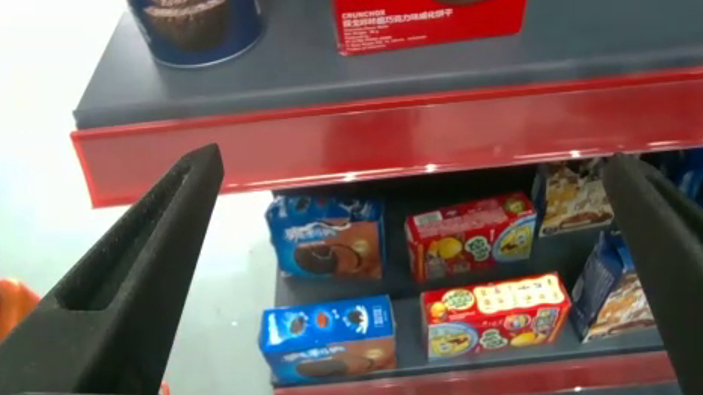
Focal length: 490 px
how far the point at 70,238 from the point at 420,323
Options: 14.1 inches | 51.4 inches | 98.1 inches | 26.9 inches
51.4 inches
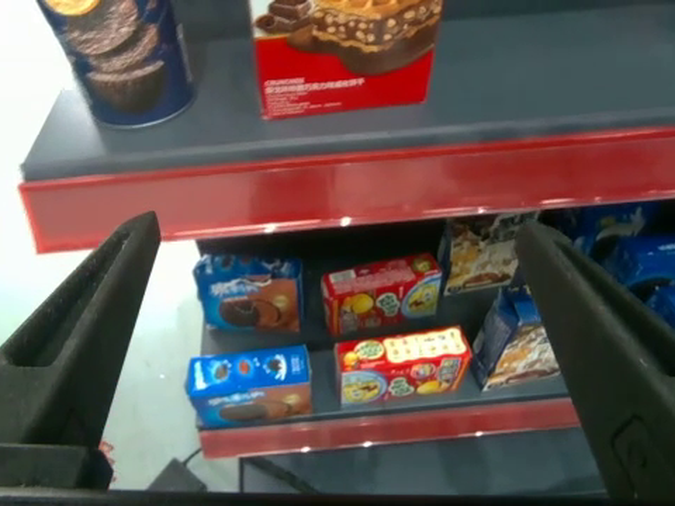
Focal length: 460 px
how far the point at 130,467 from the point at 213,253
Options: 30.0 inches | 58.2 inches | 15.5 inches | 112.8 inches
30.0 inches
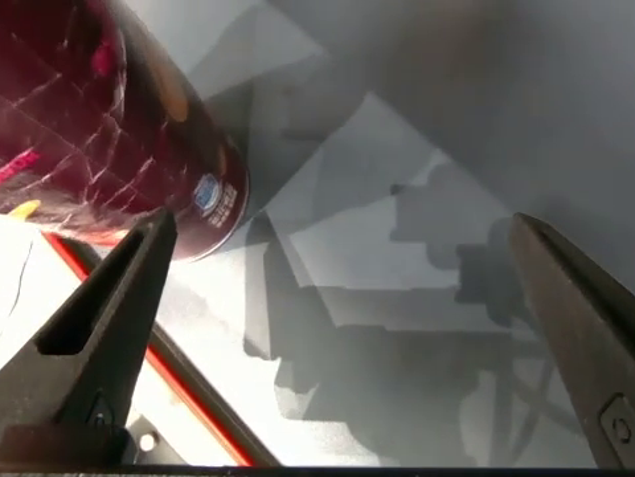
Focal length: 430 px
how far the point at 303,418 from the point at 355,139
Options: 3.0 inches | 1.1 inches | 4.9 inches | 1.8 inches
4.9 inches
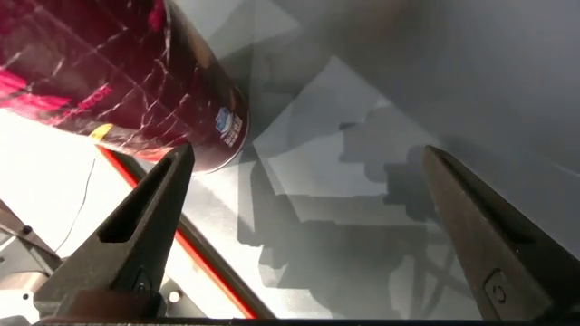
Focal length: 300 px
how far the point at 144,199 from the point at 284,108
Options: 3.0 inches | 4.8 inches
4.8 inches
